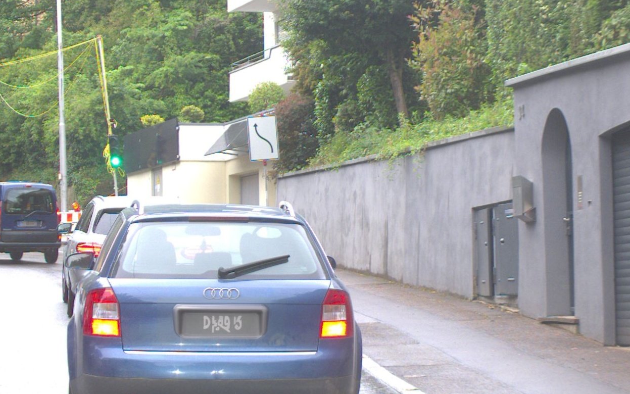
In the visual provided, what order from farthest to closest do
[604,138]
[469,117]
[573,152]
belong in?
[469,117]
[573,152]
[604,138]

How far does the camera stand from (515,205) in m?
20.6

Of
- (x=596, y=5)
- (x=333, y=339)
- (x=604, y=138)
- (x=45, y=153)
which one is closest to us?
(x=333, y=339)

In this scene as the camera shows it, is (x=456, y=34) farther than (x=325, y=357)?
Yes

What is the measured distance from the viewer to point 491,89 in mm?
26652

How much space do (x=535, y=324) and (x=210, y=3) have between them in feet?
141

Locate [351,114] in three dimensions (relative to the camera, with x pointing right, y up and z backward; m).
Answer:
(0.71, 1.59, -33.69)

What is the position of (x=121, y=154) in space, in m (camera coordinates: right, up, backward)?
(-6.34, 1.38, -56.63)

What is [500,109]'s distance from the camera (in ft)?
73.3

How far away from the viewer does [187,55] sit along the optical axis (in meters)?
57.5

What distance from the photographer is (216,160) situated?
4617 cm

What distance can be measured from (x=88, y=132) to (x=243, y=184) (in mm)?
11855

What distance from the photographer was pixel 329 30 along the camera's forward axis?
3127 centimetres

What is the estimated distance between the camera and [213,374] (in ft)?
30.7

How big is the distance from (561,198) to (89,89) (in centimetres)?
4115

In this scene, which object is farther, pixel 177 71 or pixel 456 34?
pixel 177 71

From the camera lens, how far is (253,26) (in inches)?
2318

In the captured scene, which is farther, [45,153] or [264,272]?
[45,153]

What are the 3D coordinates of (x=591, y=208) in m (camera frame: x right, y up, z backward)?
(2.73, -0.12, -17.12)

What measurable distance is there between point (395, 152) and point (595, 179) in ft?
32.9

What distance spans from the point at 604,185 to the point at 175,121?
34400 mm

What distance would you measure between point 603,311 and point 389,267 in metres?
10.9

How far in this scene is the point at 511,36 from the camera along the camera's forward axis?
24063 mm
